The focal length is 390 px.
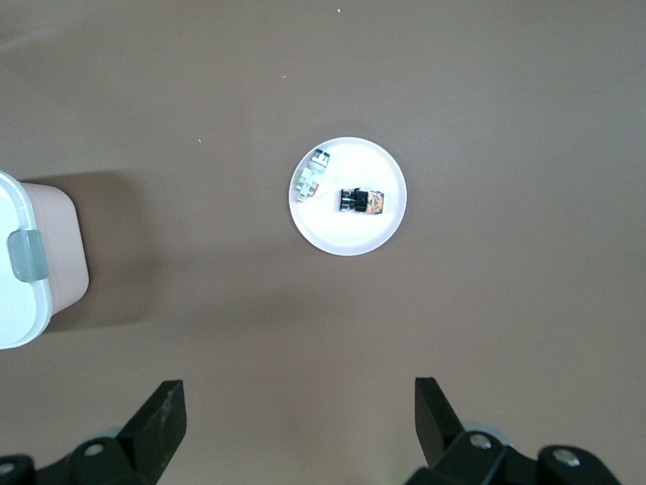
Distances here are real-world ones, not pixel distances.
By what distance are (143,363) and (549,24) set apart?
0.856 m

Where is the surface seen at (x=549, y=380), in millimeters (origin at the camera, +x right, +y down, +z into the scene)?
(386, 234, 666)

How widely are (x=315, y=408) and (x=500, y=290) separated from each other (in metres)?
0.373

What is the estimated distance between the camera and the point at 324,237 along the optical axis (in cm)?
63.6

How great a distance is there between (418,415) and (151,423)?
0.303 feet

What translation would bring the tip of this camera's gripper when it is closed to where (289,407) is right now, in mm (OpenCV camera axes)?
(-52, 225, 514)

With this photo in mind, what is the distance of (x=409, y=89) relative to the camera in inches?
23.93

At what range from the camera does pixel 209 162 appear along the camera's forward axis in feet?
2.056

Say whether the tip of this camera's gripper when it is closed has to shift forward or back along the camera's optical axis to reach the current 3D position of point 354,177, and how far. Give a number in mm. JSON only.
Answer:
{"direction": "forward", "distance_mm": 461}

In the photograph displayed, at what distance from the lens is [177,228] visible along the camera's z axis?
0.641 m

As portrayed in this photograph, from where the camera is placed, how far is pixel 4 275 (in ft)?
1.614

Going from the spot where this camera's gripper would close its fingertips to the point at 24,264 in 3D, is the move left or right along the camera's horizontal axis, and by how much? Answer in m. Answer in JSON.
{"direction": "left", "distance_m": 0.368}

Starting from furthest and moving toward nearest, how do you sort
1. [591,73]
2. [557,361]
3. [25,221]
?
[557,361], [591,73], [25,221]

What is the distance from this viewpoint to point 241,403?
2.226 feet

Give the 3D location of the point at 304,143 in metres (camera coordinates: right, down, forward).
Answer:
(-0.033, -0.159, 0.621)

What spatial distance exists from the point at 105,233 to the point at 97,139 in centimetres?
15.2

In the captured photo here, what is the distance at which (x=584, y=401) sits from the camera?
0.670m

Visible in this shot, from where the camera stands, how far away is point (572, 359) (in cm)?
66.0

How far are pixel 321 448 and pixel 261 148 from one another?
0.526 meters

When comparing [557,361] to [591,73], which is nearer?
[591,73]

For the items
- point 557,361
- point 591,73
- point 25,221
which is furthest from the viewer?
point 557,361

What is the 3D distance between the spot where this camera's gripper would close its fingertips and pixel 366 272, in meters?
0.489

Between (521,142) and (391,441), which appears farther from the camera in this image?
(391,441)

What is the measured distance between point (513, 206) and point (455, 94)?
20.1cm

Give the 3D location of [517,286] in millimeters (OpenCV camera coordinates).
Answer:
(319, 70, 645)

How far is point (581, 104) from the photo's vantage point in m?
0.607

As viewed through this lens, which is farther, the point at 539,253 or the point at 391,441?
the point at 391,441
